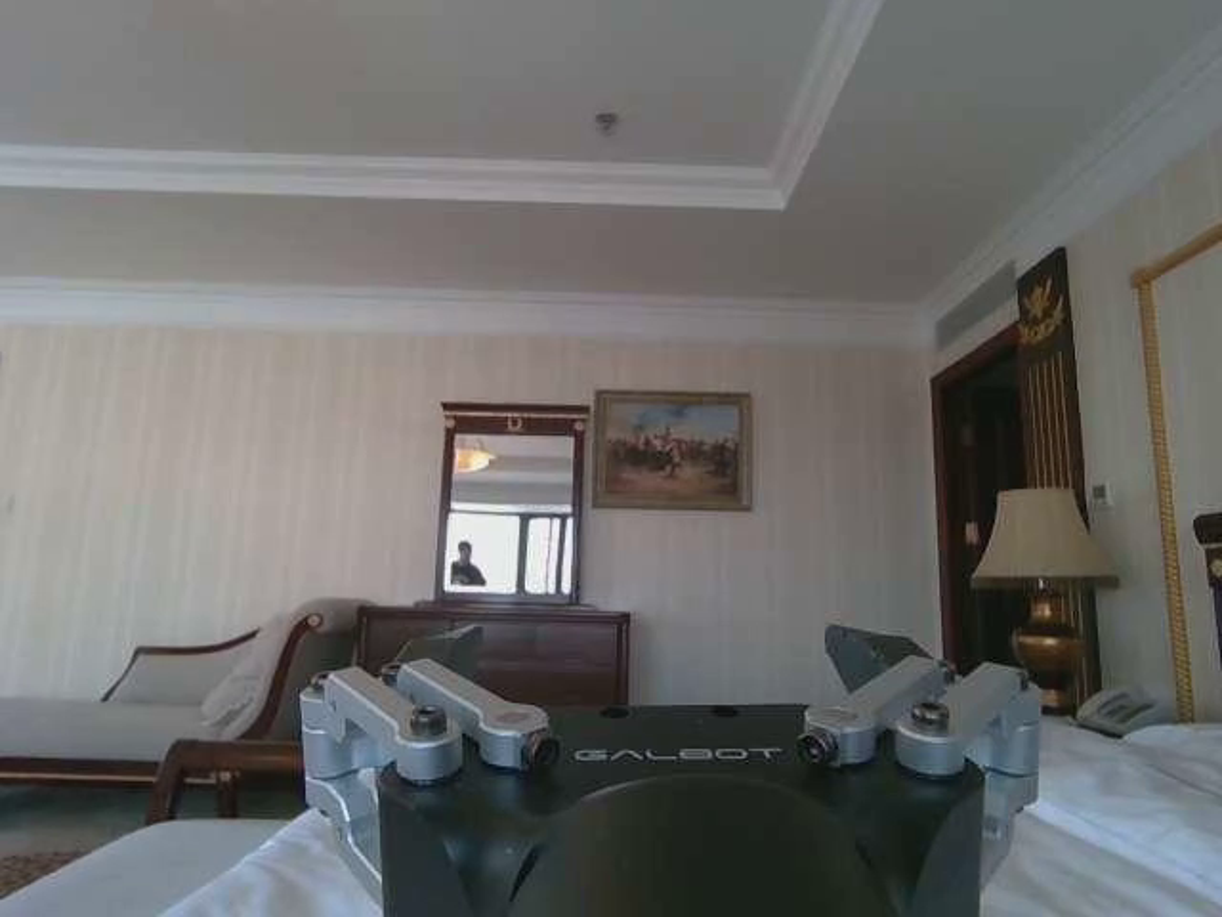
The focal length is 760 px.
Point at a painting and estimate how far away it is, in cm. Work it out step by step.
Location: (671, 449)
Edges: (592, 449), (750, 452)
Span in pixels = sqrt((750 - 592)**2 + (452 - 449)**2) = 158 px
Real span ~ 81.6 cm
Depth = focal length * real span / span in pixels = 760 * 81.6 / 158 = 392.5 cm
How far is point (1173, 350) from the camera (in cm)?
226.0
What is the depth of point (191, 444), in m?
3.84
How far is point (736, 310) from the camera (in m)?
4.03
